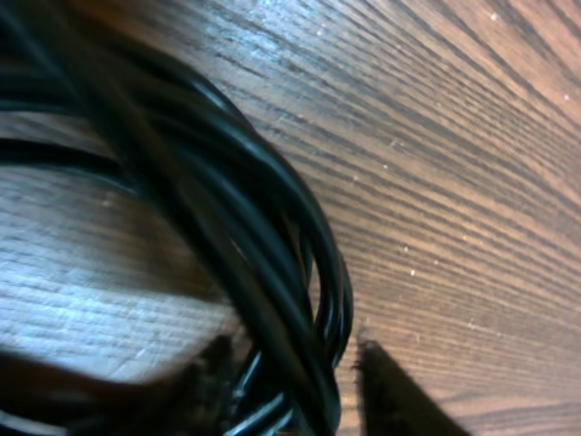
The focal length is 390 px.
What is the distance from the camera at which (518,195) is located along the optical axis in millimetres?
130

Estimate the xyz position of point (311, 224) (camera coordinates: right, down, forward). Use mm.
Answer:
(5, 2, 99)

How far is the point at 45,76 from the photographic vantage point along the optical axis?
2.84 inches

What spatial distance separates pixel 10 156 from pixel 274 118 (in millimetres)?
55

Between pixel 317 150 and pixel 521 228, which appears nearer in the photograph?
pixel 317 150

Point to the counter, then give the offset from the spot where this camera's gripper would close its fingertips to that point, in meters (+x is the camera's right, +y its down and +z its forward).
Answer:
(494, 182), offset (0.064, -0.045, 0.029)

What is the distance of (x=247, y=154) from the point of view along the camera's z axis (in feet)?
0.29

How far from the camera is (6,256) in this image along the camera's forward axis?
0.09m

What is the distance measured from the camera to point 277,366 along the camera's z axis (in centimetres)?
10.3

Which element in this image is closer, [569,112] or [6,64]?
[6,64]

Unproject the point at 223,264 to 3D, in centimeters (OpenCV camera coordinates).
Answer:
(-1.5, 1.1, 9.1)

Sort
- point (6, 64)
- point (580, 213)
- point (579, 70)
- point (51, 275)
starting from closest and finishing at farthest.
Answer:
1. point (6, 64)
2. point (51, 275)
3. point (579, 70)
4. point (580, 213)

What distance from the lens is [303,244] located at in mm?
103

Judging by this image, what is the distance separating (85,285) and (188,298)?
0.03 metres

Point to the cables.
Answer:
[275, 224]

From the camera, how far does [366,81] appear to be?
97mm

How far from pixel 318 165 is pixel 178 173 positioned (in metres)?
0.04

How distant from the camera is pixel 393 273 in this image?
12.5 centimetres

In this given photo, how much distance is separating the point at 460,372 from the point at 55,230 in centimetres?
15.5
